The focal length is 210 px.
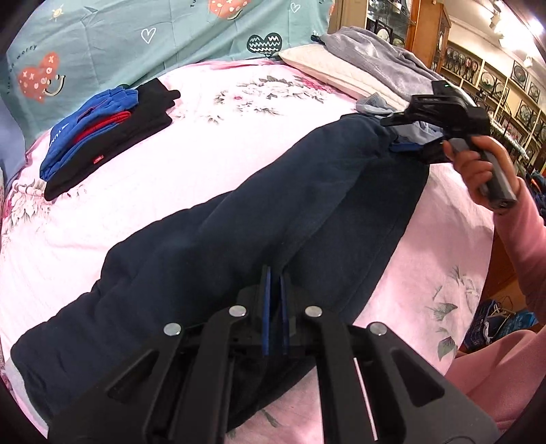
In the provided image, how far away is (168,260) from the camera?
0.394 feet

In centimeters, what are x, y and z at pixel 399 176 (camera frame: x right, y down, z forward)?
(17.5, -5.6, 24.8)

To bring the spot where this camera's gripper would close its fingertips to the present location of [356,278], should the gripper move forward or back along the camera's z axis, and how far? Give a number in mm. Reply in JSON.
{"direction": "forward", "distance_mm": 23}

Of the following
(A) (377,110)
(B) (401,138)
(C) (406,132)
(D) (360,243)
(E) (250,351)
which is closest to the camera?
(E) (250,351)

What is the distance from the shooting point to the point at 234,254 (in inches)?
4.84

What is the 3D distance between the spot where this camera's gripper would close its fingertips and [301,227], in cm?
3.5

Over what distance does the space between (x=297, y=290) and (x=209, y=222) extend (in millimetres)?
73

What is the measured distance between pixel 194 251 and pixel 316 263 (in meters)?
0.089

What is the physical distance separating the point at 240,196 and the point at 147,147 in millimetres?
250

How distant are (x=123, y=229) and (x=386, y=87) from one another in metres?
0.656

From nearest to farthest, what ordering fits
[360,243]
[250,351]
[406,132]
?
1. [250,351]
2. [360,243]
3. [406,132]

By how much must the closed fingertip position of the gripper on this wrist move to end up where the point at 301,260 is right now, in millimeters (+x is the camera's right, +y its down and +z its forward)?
(21, -2, 21)

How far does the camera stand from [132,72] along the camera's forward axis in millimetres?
365

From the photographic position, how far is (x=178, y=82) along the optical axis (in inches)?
16.18

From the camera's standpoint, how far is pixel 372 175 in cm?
23.9

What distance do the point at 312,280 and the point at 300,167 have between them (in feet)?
0.306

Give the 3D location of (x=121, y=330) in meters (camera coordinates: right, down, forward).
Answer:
(-0.100, 0.075, 0.097)

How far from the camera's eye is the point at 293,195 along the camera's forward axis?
153mm

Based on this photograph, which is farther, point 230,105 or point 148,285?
point 230,105

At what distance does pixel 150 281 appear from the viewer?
0.114 meters

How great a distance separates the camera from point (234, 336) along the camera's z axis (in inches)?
2.59

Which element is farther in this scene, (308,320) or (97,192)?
(97,192)

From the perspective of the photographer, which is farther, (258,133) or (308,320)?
(258,133)

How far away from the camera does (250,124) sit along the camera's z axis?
338 millimetres

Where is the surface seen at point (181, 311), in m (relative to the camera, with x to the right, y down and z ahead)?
(-0.056, 0.058, 0.110)

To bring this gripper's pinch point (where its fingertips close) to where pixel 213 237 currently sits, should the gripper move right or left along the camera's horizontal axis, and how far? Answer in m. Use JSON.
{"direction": "left", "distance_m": 0.037}
